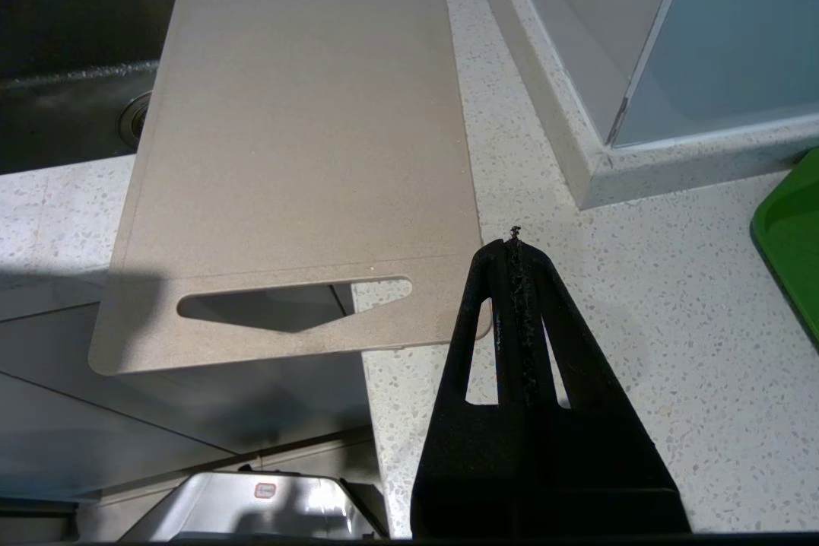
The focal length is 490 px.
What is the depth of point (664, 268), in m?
0.338
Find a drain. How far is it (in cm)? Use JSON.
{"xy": [131, 121], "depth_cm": 65.7}
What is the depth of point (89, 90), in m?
0.681
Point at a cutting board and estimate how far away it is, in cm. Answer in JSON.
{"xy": [300, 182], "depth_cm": 35.8}
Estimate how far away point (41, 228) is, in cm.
34.1
